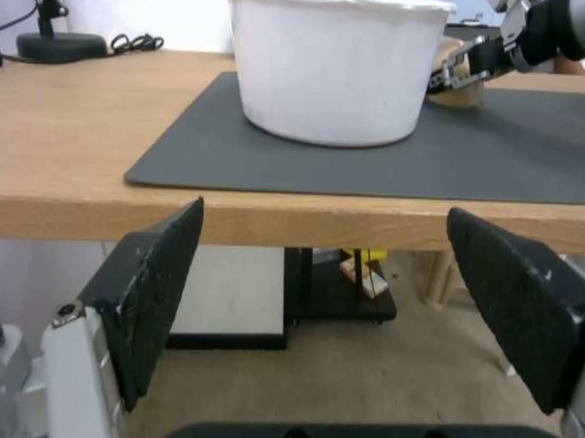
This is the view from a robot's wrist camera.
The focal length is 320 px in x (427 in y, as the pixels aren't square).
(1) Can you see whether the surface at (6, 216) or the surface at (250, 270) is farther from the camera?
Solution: The surface at (250, 270)
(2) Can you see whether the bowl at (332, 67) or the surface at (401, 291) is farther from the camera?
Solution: The surface at (401, 291)
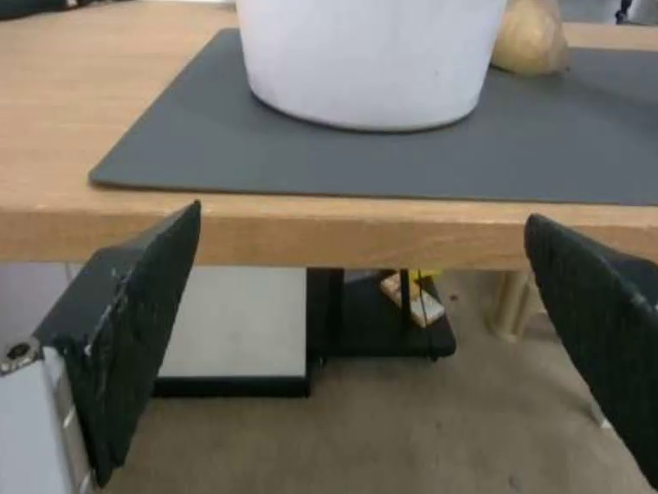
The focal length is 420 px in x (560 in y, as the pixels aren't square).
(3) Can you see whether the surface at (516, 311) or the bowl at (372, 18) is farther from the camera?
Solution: The surface at (516, 311)
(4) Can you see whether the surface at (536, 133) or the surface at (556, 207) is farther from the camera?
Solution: The surface at (536, 133)
